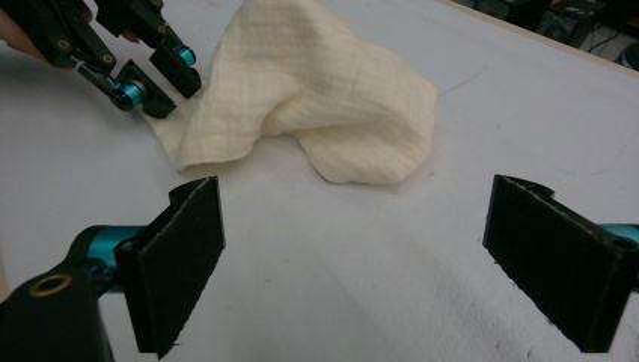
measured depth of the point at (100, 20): 9.8 inches
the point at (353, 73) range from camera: 7.7 inches
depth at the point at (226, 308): 5.9 inches
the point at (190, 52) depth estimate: 10.0 inches
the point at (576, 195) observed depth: 8.3 inches
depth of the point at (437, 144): 9.4 inches
